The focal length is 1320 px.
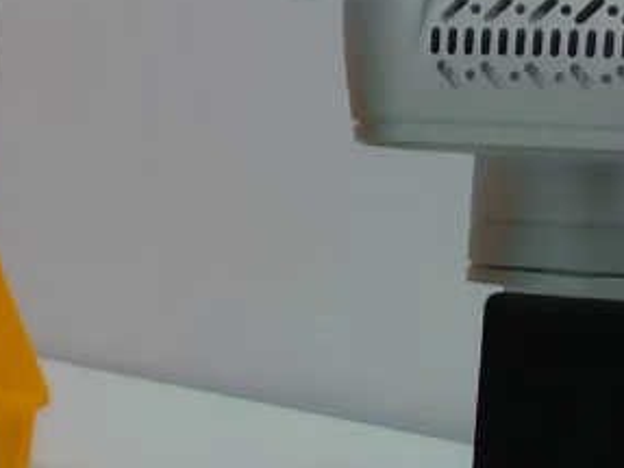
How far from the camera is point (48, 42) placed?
0.85 meters

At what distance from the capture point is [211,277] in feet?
2.75

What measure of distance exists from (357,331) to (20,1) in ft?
0.97

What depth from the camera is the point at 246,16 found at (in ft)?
2.69

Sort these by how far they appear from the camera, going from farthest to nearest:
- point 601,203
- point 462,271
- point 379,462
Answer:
1. point 462,271
2. point 379,462
3. point 601,203

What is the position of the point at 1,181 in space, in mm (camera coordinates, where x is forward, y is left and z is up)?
(862, 199, 33)

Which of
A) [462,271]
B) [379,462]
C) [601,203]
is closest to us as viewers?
[601,203]

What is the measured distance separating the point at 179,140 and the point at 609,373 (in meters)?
0.57

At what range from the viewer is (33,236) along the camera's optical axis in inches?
33.85

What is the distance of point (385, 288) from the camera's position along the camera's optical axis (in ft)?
2.68

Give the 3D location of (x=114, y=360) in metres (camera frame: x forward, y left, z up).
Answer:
(0.854, 0.128, -0.082)

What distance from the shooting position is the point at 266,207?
2.713 ft

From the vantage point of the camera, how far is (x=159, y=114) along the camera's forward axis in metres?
0.84

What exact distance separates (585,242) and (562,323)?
0.75 inches

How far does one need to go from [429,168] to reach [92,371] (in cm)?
25.1

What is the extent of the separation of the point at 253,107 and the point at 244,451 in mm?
228

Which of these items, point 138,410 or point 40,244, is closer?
point 138,410

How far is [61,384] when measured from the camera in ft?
2.62

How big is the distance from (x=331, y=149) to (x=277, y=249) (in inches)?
2.79

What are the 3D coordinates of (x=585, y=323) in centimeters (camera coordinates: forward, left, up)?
(29.2, -6.1, -2.0)

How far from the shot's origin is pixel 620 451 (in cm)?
29.4

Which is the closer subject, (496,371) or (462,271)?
(496,371)
